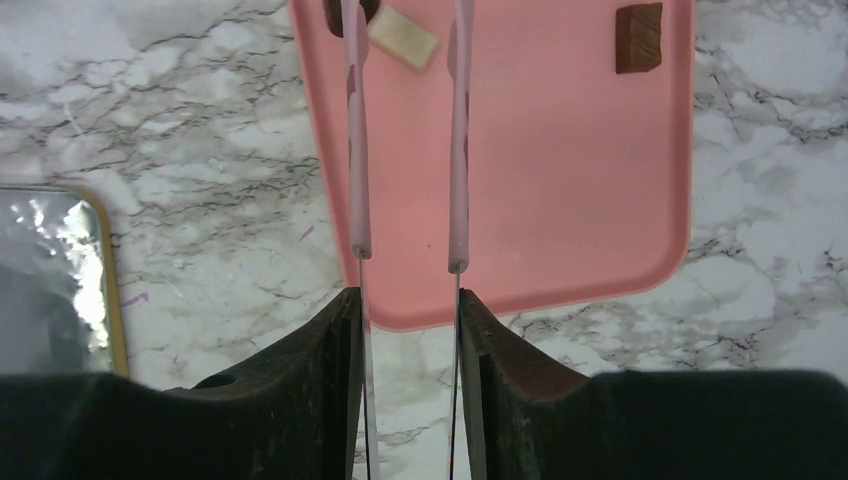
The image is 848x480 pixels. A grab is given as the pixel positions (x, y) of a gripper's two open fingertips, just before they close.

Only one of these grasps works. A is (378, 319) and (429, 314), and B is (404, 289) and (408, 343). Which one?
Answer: B

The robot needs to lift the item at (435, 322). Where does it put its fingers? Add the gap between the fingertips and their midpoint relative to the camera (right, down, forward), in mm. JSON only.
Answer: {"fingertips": [[407, 340], [412, 296]], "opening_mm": 32, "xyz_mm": [-11, 50, 287]}

